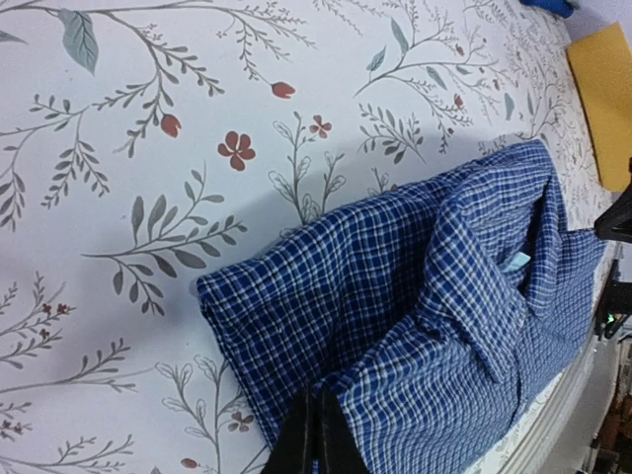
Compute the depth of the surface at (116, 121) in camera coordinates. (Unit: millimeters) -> 116mm
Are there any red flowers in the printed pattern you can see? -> Yes, there are
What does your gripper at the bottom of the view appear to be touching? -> The blue checked cloth
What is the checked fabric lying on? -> A white surface with a floral pattern
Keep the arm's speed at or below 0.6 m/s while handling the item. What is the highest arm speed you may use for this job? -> 0.6 m/s
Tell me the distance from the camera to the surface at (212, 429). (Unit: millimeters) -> 131mm
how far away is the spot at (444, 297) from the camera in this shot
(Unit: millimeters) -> 141mm
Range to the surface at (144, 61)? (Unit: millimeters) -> 120mm
